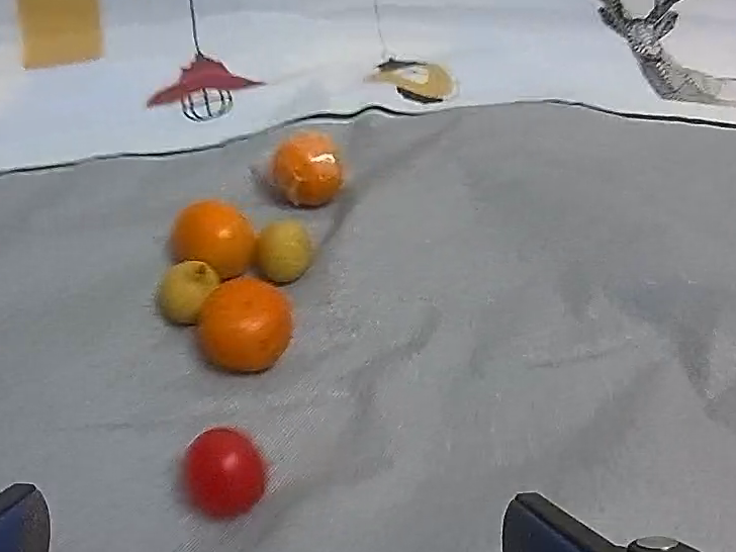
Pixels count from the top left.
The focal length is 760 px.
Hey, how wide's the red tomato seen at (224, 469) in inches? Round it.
1 inch

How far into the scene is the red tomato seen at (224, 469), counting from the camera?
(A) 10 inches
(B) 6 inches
A

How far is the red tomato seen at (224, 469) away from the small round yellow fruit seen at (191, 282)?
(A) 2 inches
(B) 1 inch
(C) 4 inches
C

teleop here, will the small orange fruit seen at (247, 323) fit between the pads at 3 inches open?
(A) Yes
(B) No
A

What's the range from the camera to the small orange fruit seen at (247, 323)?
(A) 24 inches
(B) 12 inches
B

